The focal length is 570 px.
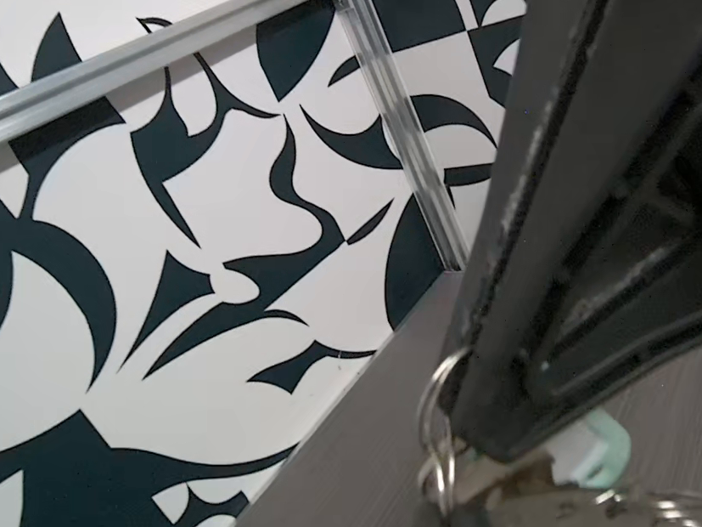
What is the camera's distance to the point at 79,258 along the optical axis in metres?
0.567

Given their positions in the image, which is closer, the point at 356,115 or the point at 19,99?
the point at 19,99

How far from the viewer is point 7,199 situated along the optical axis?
53.0 centimetres

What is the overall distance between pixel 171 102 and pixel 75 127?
0.309 ft

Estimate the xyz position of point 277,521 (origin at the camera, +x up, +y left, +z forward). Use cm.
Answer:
(-23.1, 6.4, 59.3)

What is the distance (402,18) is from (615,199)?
2.303ft

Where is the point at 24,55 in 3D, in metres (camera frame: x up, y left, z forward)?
(0.170, 0.274, 0.529)

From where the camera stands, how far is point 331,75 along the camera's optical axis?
74.3 cm

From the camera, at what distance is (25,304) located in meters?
0.543

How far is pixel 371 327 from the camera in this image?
0.788 meters

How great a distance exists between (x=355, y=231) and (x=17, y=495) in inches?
16.72

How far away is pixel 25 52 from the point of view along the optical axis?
0.530 meters

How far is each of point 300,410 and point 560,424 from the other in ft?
2.095

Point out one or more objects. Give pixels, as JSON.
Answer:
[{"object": "keys", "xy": [587, 450]}]

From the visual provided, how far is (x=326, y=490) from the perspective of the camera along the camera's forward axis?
1.947ft

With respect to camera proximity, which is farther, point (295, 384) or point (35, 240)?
point (295, 384)

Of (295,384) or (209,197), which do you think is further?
(295,384)

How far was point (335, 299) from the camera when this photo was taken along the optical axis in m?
0.752
